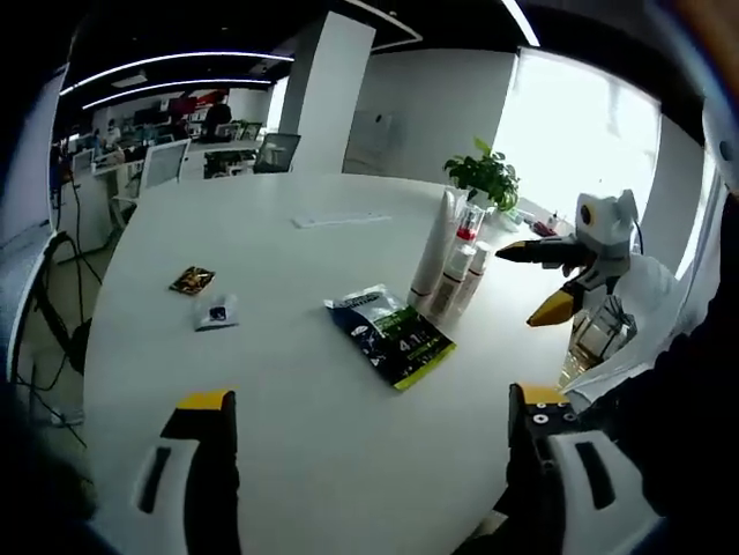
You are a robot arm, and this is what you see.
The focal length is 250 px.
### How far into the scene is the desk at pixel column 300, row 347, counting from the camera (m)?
0.260 meters.

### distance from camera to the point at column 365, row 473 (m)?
0.158 meters.

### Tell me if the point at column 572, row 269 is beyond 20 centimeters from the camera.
Yes.

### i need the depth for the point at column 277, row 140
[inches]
73.7 inches.

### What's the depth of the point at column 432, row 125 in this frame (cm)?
249.8 centimeters.

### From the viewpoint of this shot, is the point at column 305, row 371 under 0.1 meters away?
No.

